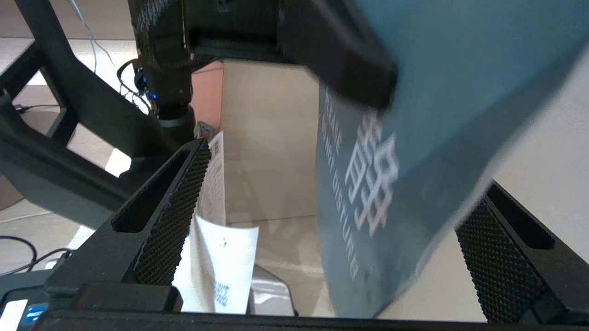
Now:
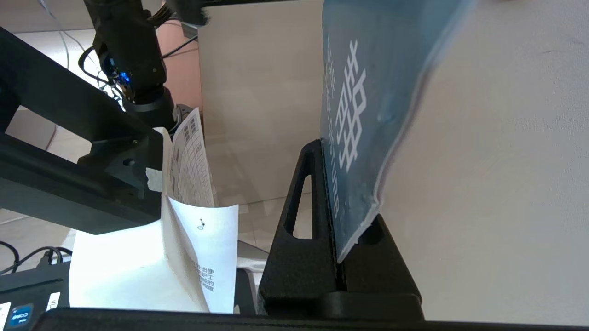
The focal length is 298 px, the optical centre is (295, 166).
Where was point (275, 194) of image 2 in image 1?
[281, 214]
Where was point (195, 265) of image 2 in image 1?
[211, 281]
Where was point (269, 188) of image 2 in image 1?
[275, 208]
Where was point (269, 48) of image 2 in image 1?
[289, 75]
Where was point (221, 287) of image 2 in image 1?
[233, 304]
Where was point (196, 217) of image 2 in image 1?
[219, 236]
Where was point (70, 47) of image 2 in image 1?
[98, 54]
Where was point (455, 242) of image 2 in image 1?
[458, 280]
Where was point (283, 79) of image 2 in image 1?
[299, 104]
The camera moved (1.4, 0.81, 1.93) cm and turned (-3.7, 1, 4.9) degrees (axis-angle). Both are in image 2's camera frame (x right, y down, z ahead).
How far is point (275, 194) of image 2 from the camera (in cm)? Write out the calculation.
Match in image 1: (281, 214)
Lens distortion: small
With the camera's turn undone = (281, 214) rotated by (3.7, -1, -4.9) degrees = (279, 196)
Parallax in x = 279 − 275 = 4 px, too small to triangulate
Depth by eye ≈ 117.3 cm
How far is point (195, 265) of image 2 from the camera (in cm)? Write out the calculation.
Match in image 1: (211, 281)
Lens distortion: small
With the camera's turn undone = (211, 281) rotated by (3.7, -1, -4.9) degrees = (217, 267)
Parallax in x = 217 − 195 = 22 px
Pixels from centre = 217 − 295 = -78 px
Depth = (focal length × move right − pixels from centre × move ahead) ÷ parallax = (298 × 1.4 − (-78) × 1.93) ÷ 22 = (417.2 − (-150.54)) ÷ 22 = 567.74 ÷ 22 = 25.8 cm
